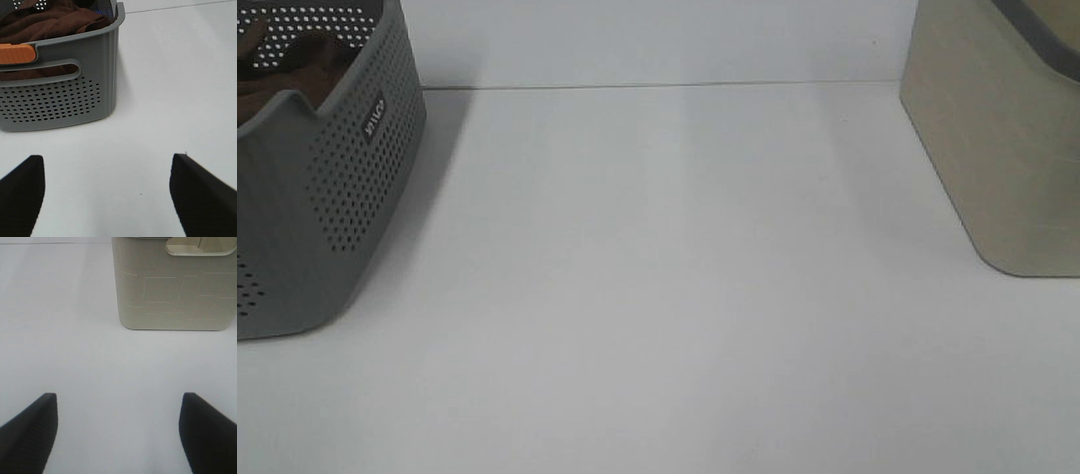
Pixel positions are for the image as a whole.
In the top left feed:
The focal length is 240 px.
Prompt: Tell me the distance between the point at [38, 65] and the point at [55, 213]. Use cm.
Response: Estimated: 20.9 cm.

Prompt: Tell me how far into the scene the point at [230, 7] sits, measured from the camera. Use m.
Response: 0.710 m or so.

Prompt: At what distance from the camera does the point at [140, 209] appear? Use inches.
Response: I'd say 14.1 in.

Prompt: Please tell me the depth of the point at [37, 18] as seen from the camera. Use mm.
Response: It's 458 mm away.

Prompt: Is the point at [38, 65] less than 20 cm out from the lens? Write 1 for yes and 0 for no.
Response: 0

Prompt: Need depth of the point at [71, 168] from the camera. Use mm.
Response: 395 mm or so.

